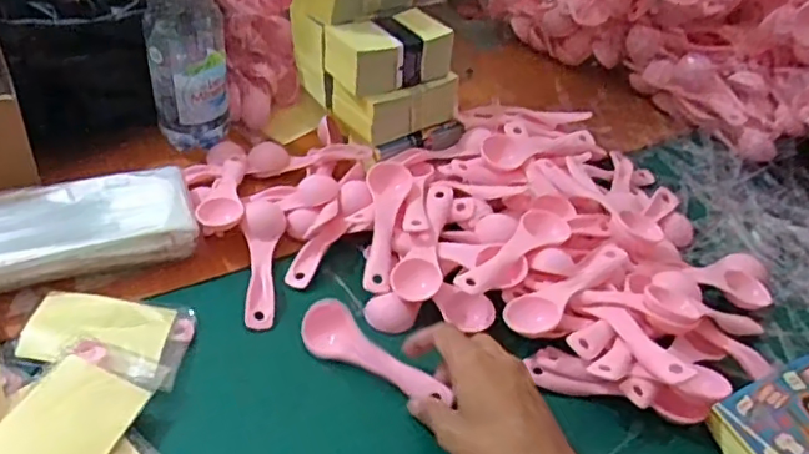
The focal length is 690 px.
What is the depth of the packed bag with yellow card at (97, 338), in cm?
46.5
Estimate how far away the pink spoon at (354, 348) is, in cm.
45.6
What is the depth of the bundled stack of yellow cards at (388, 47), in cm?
59.6
